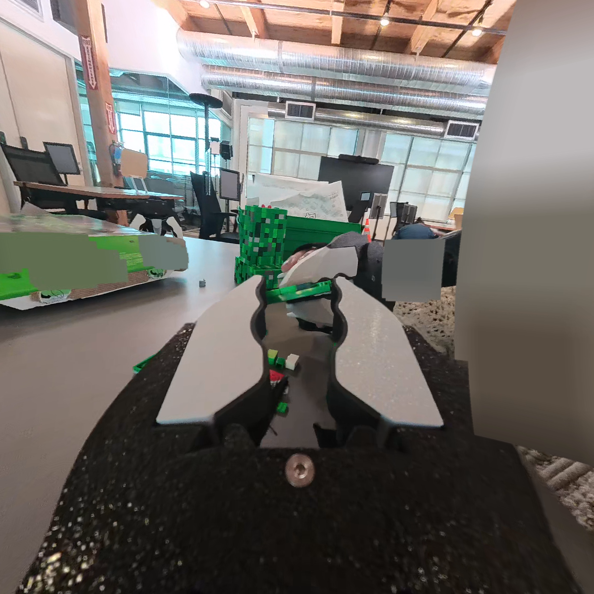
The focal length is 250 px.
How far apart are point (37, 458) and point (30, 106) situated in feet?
17.057

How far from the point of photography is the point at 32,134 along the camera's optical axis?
3.297m

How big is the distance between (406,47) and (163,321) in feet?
19.521

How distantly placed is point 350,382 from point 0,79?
5.155m

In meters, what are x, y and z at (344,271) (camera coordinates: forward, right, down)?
(0.207, 0.039, -0.021)

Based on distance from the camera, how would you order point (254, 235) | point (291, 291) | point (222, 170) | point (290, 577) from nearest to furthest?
point (290, 577) < point (291, 291) < point (254, 235) < point (222, 170)

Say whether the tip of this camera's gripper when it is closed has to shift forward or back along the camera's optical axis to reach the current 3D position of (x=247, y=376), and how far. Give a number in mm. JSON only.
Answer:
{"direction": "back", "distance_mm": 71}

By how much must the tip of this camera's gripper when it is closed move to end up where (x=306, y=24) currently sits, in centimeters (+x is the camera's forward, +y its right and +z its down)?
(377.7, 15.3, -428.1)

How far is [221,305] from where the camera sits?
0.104 meters

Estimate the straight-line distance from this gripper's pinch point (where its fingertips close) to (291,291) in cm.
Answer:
1.0

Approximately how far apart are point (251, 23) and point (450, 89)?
3206 millimetres

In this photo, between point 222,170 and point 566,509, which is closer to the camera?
point 566,509

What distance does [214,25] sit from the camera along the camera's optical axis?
4.221 m

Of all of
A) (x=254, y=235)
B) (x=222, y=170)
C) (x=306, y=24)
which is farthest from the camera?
(x=306, y=24)

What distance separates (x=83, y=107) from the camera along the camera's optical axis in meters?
4.003

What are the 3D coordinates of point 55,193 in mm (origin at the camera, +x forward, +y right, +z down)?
(2136, -2072, -887)

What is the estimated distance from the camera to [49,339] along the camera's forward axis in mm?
254

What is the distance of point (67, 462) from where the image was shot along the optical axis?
0.149 meters

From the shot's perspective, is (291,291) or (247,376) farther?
(291,291)

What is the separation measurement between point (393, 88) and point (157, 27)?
3.770 meters

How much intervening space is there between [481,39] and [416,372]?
19.631 ft

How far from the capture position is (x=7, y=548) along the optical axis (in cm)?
11.3

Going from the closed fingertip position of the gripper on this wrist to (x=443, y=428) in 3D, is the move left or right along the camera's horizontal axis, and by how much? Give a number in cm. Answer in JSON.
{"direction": "right", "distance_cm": 3.5}

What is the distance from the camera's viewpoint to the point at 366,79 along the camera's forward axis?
4.008 meters

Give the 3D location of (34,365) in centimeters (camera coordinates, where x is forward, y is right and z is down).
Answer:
(21.9, -23.1, 6.0)

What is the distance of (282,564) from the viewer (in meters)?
0.039

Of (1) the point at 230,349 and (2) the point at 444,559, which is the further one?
(1) the point at 230,349
